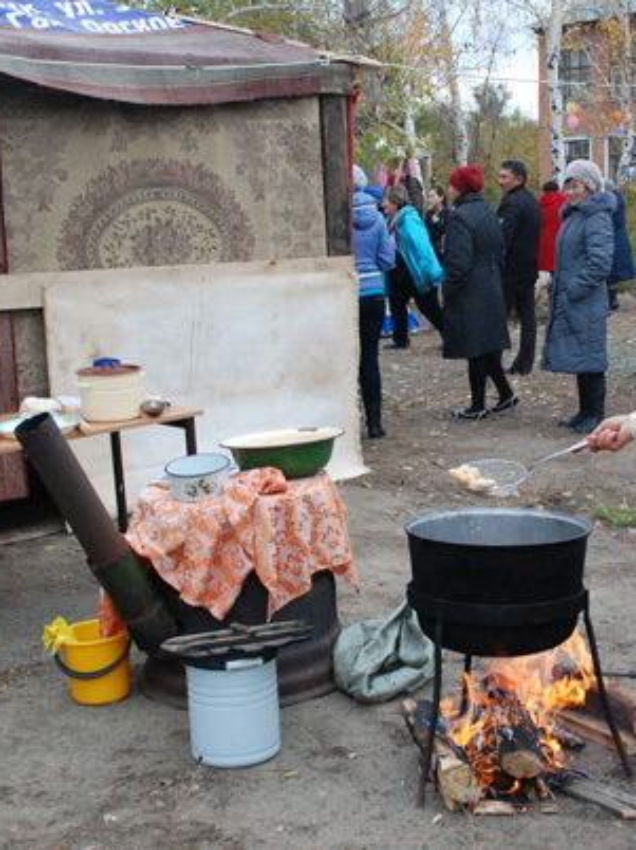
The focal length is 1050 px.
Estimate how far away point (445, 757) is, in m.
3.209
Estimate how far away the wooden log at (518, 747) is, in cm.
332.8
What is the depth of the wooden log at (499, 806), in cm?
319.3
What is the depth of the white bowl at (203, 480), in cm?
390.0
